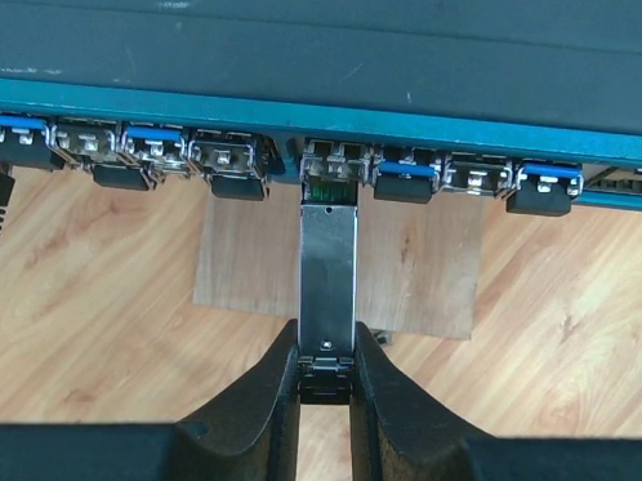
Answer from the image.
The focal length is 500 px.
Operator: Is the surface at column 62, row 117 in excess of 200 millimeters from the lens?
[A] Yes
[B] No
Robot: [B]
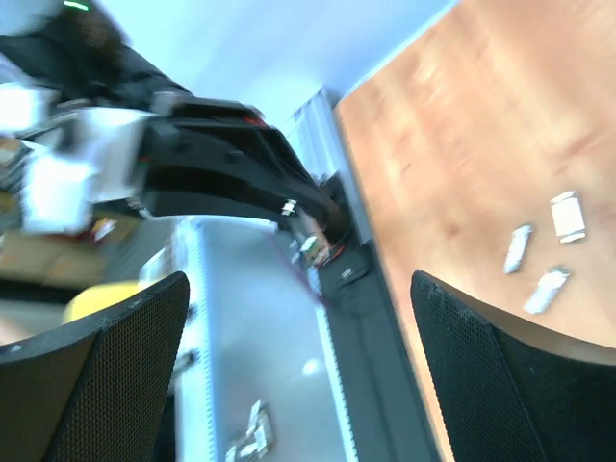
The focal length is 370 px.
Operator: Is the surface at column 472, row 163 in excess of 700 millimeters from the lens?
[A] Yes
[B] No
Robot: [B]
